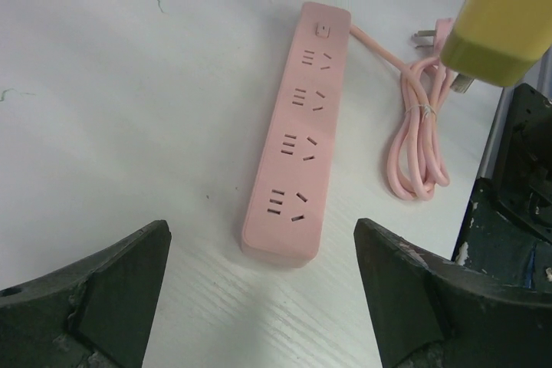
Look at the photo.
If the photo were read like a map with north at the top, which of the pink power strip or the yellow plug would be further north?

the yellow plug

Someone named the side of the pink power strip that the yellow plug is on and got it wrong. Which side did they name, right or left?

left

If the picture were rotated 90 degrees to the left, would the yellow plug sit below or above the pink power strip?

above

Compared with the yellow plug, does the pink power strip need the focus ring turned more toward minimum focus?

no

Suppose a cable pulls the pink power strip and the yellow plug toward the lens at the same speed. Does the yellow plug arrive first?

yes

